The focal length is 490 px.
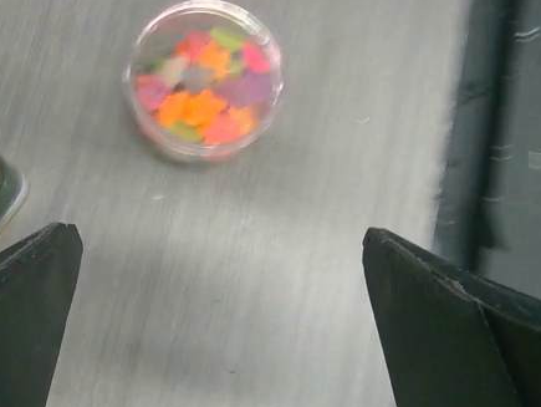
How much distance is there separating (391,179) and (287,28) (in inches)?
4.80

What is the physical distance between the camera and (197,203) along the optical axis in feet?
0.977

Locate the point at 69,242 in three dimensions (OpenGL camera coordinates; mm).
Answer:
(-58, -11, -138)

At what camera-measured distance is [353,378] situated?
30.6 centimetres

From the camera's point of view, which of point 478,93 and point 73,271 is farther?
point 478,93

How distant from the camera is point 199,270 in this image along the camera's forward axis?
29.4cm

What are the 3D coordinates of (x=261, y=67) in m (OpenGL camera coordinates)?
(-0.005, 0.078, -0.277)

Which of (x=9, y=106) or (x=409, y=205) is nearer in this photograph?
(x=9, y=106)

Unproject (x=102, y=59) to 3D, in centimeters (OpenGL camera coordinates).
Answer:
(-10.6, 9.1, -29.6)

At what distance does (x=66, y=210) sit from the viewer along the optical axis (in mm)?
281

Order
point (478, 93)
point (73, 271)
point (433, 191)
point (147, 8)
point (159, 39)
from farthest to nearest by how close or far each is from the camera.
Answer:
point (478, 93) > point (433, 191) > point (147, 8) > point (159, 39) > point (73, 271)

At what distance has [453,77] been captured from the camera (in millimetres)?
345

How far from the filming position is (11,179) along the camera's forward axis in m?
0.254

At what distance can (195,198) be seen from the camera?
0.298 m

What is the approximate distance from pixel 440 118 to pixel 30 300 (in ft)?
0.975

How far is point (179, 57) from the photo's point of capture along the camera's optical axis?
0.276 meters

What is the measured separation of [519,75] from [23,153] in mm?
341

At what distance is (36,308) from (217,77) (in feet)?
0.614

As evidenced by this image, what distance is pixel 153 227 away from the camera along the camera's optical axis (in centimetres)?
29.1

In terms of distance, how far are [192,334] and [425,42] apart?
25.0cm

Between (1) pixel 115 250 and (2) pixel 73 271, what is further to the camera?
(1) pixel 115 250

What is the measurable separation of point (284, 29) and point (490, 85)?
0.160 meters

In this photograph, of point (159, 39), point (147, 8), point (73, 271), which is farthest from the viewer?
point (147, 8)
